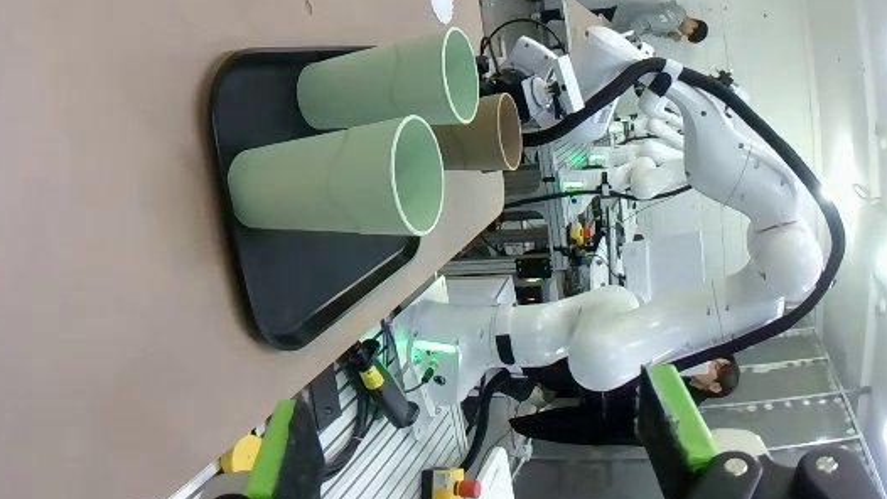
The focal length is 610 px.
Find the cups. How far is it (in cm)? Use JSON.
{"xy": [336, 198], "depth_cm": 42.4}
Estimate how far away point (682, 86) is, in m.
0.782
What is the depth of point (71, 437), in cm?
28.8
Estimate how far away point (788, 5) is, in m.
4.519
